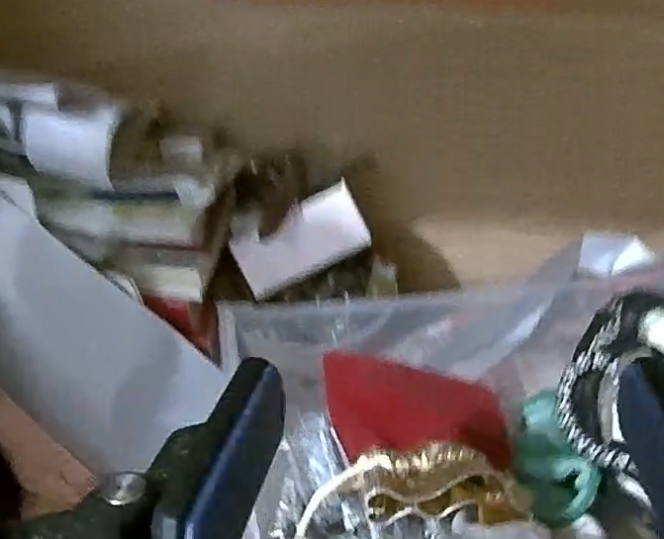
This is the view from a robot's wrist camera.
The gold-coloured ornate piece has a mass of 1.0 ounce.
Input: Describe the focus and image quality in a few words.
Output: Blurry and somewhat grainy
Input: If you measured from the camera, how much farther would the white sheet near (55, 306) be than the gold trinket near (423, 480)? Write numbers in words.
Output: Six centimetres
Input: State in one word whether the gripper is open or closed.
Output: Open
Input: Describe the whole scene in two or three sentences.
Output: Two dark gripper fingers reach over a clear plastic bag holding a red item, a gold-coloured ornate piece, a green object and a black-and-white patterned ring-like item. Behind the bag, a cluttered pile of small, pale box-like items sits against a brown cardboard-like surface. A plain pale grey panel or sheet slants across the left side.
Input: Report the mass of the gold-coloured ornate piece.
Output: The gold-coloured ornate piece has a mass of 1.0 ounce.
